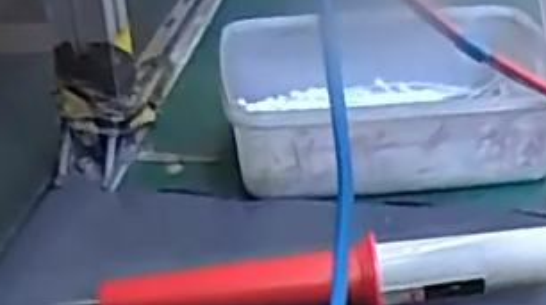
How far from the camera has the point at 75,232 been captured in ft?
2.055

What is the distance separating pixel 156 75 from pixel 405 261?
366 mm

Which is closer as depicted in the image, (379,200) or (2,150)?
(379,200)

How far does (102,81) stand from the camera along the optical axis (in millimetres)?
682

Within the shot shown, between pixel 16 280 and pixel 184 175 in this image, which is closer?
pixel 16 280

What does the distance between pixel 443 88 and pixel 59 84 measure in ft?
0.939

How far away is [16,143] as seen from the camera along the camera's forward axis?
756 millimetres

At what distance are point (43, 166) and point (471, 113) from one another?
12.08 inches

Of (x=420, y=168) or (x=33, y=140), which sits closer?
(x=420, y=168)

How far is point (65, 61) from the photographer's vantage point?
67.5cm

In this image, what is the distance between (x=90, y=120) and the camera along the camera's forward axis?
0.687 metres

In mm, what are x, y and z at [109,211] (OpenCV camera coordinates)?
(-104, 38, 645)

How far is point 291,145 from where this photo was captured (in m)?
0.617

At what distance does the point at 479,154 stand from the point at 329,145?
0.319 feet

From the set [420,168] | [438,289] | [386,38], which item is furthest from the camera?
[386,38]

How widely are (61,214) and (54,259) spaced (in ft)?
0.150

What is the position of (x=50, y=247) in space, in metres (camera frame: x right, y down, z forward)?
(-0.134, 0.057, 0.614)

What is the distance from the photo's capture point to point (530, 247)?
0.523m

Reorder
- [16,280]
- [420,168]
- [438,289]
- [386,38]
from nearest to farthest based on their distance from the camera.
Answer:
[438,289] < [16,280] < [420,168] < [386,38]

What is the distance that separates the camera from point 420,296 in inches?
20.56

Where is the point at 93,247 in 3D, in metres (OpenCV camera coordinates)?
(-0.108, 0.057, 0.611)

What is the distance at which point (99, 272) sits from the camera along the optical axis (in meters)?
0.589
